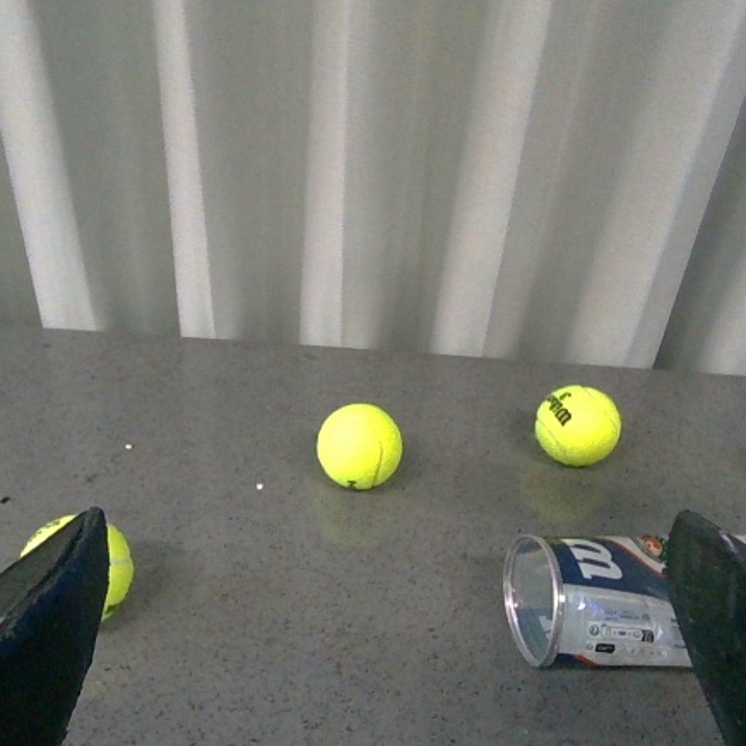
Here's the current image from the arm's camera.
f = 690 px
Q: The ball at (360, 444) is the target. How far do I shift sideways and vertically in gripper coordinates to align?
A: 0.023 m to the right, 0.225 m down
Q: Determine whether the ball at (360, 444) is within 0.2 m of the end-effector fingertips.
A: no
